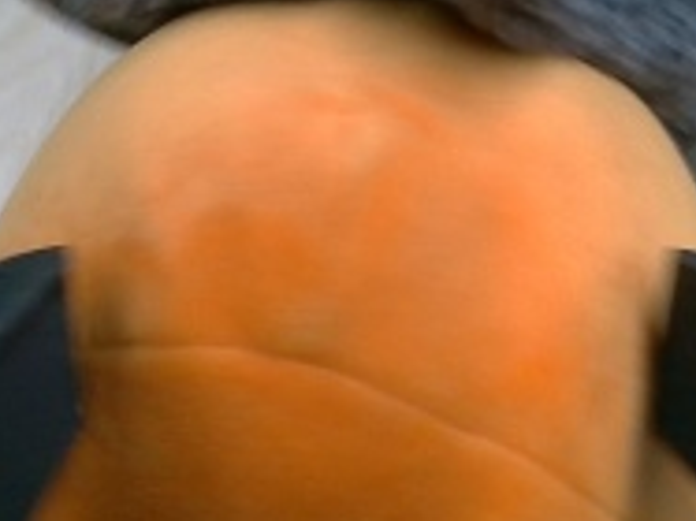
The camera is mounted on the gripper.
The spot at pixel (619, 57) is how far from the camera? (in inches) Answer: About 4.7in from the camera.
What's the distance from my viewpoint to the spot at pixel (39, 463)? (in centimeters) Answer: Its depth is about 7.7cm.
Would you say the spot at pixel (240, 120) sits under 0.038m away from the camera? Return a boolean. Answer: False
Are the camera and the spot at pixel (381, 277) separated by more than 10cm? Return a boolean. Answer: False
